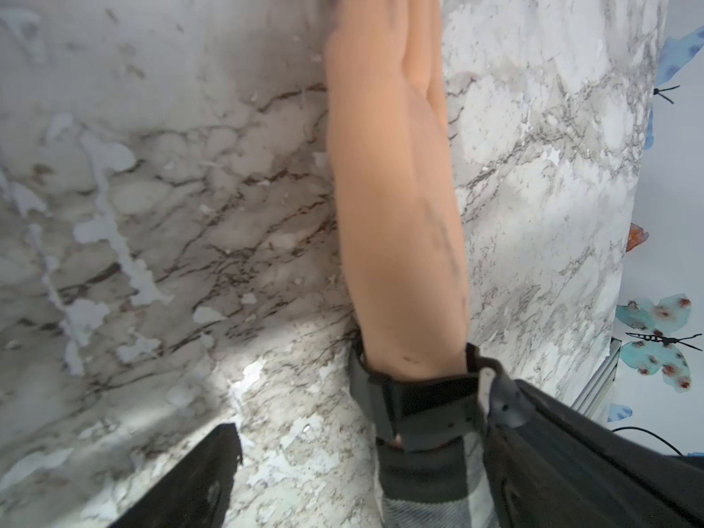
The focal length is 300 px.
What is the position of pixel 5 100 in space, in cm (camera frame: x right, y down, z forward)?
(-7.5, -3.3, 6.6)

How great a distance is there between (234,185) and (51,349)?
0.063 m

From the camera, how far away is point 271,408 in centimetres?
11.8

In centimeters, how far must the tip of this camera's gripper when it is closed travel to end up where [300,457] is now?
5.4

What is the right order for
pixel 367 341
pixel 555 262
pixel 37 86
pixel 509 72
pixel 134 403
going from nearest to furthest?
pixel 37 86 → pixel 134 403 → pixel 367 341 → pixel 509 72 → pixel 555 262

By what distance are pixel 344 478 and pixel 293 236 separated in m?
0.121

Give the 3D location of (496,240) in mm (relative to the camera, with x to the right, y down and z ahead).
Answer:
(99, -15, 201)

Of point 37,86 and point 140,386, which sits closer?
point 37,86

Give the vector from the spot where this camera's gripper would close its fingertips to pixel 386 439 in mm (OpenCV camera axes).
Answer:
(13, 17, 28)

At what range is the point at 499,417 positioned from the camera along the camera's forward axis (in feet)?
0.330

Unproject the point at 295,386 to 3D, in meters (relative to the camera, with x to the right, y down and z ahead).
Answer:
(-0.024, 0.048, 0.124)

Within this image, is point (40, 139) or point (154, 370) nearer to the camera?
point (40, 139)

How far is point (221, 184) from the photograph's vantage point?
0.094m

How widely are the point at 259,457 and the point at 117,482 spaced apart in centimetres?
4.6

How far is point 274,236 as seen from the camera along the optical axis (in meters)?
0.107

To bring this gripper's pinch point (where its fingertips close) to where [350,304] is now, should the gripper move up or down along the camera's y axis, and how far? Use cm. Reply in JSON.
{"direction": "up", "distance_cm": 3.4}

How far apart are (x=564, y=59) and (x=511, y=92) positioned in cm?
8.0

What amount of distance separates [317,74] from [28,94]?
7.6 cm

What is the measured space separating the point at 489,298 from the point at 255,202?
0.578ft

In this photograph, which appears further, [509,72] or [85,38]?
[509,72]

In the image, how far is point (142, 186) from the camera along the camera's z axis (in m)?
0.082

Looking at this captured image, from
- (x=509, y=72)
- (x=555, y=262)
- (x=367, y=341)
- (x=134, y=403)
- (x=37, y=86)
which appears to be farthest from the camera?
(x=555, y=262)

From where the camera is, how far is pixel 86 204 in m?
0.076

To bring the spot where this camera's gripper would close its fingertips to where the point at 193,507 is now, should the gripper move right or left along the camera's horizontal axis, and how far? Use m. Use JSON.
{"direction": "left", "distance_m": 0.041}

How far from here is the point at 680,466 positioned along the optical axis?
0.087 meters

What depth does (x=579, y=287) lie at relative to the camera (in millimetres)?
331

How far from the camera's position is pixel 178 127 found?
3.35 inches
